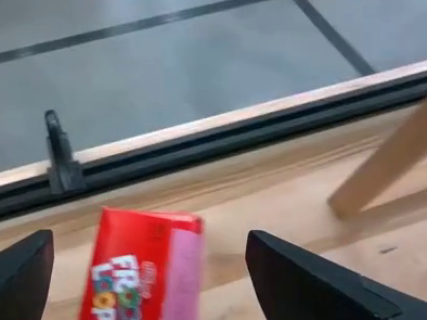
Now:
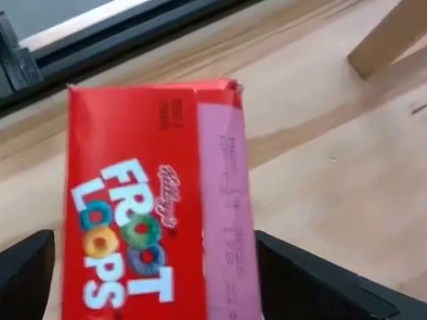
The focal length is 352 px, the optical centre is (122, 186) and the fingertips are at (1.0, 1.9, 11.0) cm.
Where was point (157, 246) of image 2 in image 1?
[136, 307]
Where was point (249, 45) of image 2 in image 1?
[246, 181]
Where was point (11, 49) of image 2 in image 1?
[66, 160]
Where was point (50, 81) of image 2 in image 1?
[91, 187]
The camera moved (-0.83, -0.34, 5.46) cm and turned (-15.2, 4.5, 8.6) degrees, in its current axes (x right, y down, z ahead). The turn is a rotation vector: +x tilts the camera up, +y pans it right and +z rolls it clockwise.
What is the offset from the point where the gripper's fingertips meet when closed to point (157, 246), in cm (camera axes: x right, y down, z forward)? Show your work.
Same point in image 1: (136, 307)
Lens distortion: small
With the camera's turn undone = (136, 307) rotated by (15.2, -4.5, -8.6) degrees = (118, 208)
Disparity in x = 118 - 157 = -39 px
Pixels from centre = 118 - 122 = -4 px
Depth = (focal length * move right - pixels from centre * move ahead) / disparity = (352 * (-0.83) - (-4) * 5.46) / (-39) = (-292.16 - (-21.84)) / (-39) = -270.32 / (-39) = 6.9 cm
Right of the camera = (x - centre x) * depth / focal length = (157 - 122) * 6.9 / 352 = 0.7 cm
Down from the camera = (y - centre y) * depth / focal length = (246 - 186) * 6.9 / 352 = 1.2 cm
Offset = (right, down, depth) - fingertips = (0.7, 1.2, 6.9) - (1.0, 1.9, 11.0) = (-0.3, -0.7, -4.1) cm
Would closing now pinch that exact spot? no
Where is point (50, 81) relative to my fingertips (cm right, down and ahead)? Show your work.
Same point in image 1: (91, 187)
Lens distortion: small
With the camera's turn undone = (91, 187) rotated by (15.2, -4.5, -8.6) degrees = (55, 98)
Disparity in y = 98 - 81 = 17 px
Pixels from centre = 98 - 186 = -88 px
Depth = (focal length * move down - pixels from centre * move ahead) / disparity = (352 * (-0.34) - (-88) * 5.46) / 17 = (-119.68 - (-480.48)) / 17 = 360.8 / 17 = 21.2 cm
Right of the camera = (x - centre x) * depth / focal length = (50 - 122) * 21.2 / 352 = -4.3 cm
Down from the camera = (y - centre y) * depth / focal length = (81 - 186) * 21.2 / 352 = -6.3 cm
Offset = (right, down, depth) - fingertips = (-4.3, -6.3, 21.2) - (1.0, 1.9, 11.0) = (-5.3, -8.2, 10.2) cm
Would closing now pinch that exact spot? no
